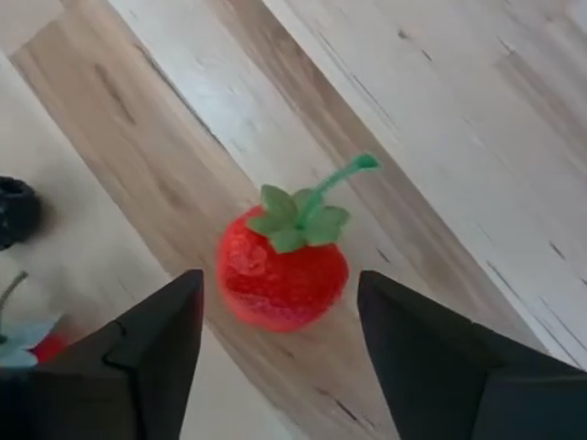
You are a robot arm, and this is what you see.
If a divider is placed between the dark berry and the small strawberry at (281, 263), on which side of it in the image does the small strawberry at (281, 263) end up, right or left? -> Right
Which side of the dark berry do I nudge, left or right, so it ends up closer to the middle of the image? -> Left
